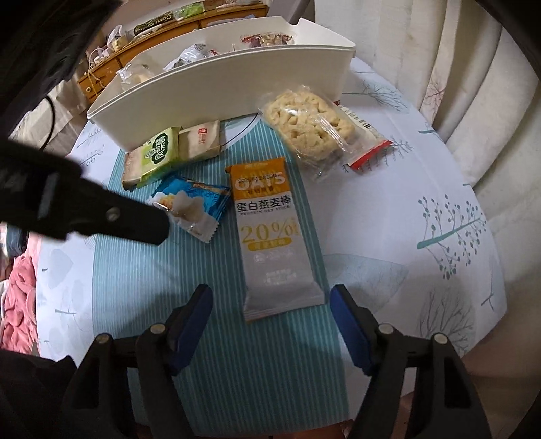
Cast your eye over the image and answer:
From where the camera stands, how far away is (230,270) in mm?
157

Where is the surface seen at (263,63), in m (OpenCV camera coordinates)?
(-0.008, -0.167, 0.154)

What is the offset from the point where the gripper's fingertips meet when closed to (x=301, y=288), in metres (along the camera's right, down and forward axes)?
(0.018, 0.000, 0.002)

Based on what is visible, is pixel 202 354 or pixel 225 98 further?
pixel 225 98

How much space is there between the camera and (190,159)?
18.5cm

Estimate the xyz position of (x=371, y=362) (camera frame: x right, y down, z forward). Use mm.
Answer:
(38, 49, 60)

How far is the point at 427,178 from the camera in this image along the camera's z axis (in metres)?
0.177

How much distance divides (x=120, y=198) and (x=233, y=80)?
0.174 metres

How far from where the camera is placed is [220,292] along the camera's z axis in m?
0.151

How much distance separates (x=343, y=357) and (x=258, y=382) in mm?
65

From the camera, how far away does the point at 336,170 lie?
0.605ft

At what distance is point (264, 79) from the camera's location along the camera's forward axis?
0.174 meters

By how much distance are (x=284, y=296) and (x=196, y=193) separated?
108mm

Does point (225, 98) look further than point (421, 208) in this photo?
Yes

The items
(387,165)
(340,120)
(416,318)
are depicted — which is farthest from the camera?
(387,165)

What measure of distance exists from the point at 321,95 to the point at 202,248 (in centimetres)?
18.3

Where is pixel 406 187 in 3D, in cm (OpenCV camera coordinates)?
(13.6, -4.5, 17.4)

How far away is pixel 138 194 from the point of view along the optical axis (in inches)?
7.60

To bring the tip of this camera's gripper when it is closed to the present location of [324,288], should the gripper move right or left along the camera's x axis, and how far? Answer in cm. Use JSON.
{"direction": "right", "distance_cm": 3.8}

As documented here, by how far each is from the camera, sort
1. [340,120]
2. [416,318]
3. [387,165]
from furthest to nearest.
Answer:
[387,165], [340,120], [416,318]

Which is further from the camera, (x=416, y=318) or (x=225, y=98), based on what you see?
(x=225, y=98)

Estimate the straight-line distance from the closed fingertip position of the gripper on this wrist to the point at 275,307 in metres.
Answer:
0.014

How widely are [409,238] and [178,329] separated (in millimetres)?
185

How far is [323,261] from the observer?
0.506ft

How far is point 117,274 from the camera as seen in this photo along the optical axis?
0.527 ft

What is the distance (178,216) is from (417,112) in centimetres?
35.5

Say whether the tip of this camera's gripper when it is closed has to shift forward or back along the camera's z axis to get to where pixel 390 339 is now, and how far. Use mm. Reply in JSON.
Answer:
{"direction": "back", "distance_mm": 64}
